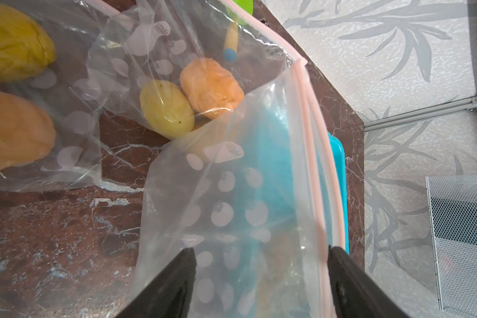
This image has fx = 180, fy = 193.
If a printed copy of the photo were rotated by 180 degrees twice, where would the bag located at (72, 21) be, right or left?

Left.

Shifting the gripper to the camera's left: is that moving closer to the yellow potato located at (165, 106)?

Yes.

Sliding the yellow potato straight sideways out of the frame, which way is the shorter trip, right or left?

Left.

